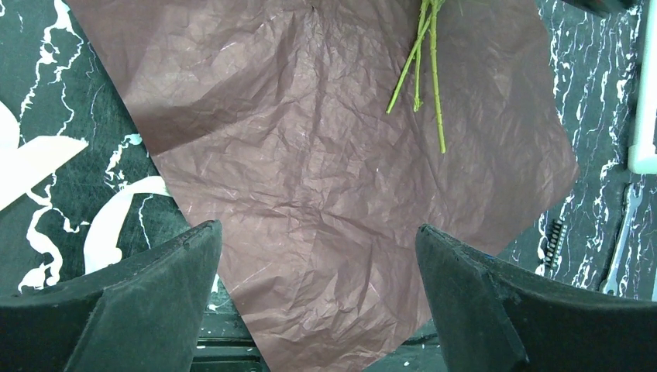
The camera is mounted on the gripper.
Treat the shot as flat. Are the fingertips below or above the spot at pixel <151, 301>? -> above
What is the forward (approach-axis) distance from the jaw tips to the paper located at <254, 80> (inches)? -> 7.6 in
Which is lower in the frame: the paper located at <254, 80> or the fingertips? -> the fingertips
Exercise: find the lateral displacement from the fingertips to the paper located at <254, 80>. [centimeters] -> 6.1 cm left
